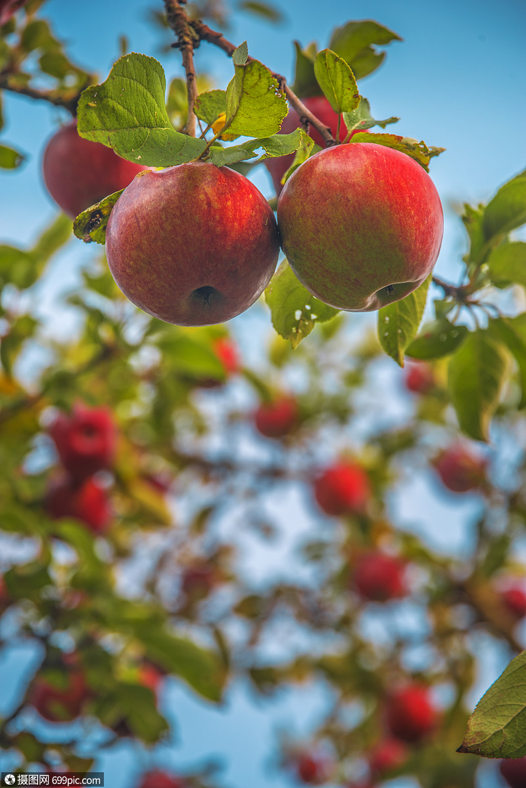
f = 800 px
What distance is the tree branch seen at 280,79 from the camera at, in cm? roughly 36.9 cm
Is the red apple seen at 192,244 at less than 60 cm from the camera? yes
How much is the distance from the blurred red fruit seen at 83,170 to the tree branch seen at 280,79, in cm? roughly 17.9 cm
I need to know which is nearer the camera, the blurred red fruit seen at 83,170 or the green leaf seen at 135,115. the green leaf
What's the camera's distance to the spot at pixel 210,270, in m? roughly 0.344 m
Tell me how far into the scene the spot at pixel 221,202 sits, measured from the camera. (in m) roughly 0.338 m
